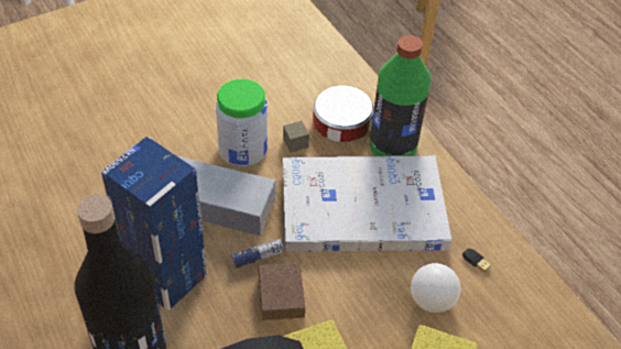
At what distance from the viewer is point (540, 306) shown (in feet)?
3.29

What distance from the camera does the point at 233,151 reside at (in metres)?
1.10

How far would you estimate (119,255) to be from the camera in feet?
2.41

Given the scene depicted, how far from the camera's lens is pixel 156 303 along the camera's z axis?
0.81 m

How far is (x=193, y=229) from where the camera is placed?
920mm

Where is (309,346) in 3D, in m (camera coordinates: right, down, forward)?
(-0.001, 0.190, 0.910)

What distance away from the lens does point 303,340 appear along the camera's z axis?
2.999 feet

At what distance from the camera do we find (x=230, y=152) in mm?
1105

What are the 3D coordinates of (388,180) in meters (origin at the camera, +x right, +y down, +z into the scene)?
(0.102, 0.007, 1.095)

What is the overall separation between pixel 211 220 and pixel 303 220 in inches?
4.67

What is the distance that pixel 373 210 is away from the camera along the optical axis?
106.0 cm

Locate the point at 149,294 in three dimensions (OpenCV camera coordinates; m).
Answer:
(-0.154, 0.115, 0.774)

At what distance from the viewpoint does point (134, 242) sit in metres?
0.91
